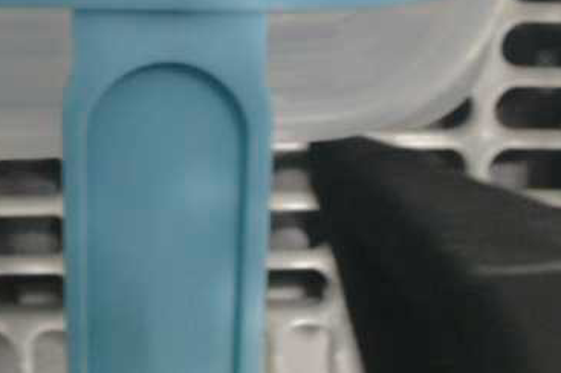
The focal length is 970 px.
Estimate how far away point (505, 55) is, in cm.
20.6
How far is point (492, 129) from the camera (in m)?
0.205
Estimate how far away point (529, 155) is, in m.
0.214
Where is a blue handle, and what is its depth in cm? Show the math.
Pixel: (170, 248)
Endpoints: (64, 225), (266, 225)
Size in the image = 266 - 64 = 202 px
Physical size ≈ 2.4 cm
Distance = focal length * physical size / size in the image = 970 * 2.4 / 202 = 11.5 cm
